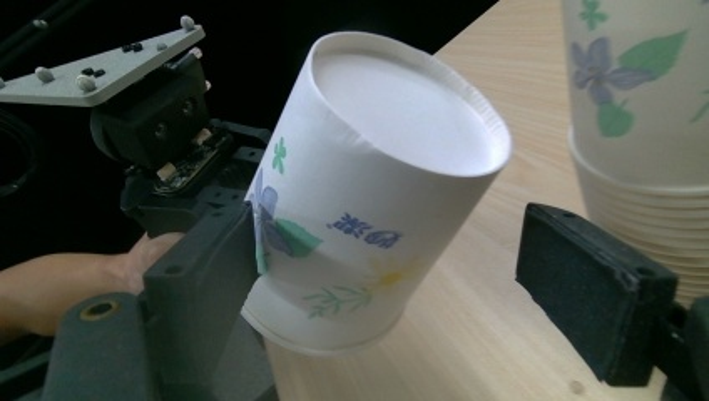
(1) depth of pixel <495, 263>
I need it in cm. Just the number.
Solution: 24.4
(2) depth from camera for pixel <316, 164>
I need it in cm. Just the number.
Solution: 9.2
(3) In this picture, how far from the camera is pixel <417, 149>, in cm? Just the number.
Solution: 8.2
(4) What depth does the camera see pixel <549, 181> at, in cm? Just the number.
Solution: 26.6
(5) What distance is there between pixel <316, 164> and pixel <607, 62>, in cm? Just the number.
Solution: 8.6
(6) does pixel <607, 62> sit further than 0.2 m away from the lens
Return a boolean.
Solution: false
